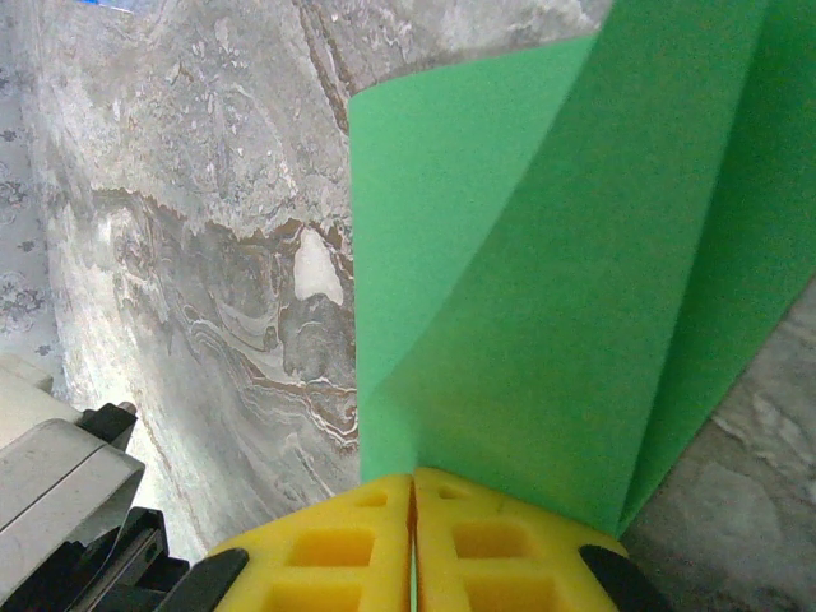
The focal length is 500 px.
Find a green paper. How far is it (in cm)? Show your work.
Pixel: (537, 198)
Edges: (582, 40), (586, 522)
Size in pixels = sqrt((586 - 582)^2 + (522 - 40)^2) = 482 px
Real size: about 6.4 cm
Depth = focal length * real size / size in pixels = 500 * 6.4 / 482 = 6.6 cm
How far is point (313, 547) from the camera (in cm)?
7.1
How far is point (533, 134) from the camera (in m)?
0.07
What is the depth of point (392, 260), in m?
0.09
